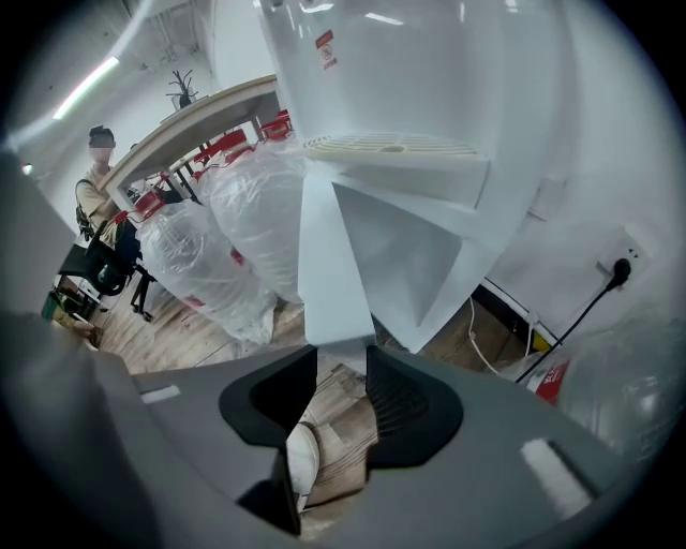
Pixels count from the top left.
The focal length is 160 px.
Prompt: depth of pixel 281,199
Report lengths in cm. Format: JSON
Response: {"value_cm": 30.0}

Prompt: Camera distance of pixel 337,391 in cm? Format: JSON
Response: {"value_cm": 37.0}

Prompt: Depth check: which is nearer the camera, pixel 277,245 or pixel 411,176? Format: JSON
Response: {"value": "pixel 411,176"}

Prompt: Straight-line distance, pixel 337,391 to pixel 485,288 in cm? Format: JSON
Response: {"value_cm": 51.6}

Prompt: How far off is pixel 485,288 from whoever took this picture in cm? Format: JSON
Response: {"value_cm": 39.2}

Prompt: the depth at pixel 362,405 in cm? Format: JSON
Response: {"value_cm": 33.9}

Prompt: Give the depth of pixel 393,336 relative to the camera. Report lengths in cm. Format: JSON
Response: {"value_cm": 40.6}

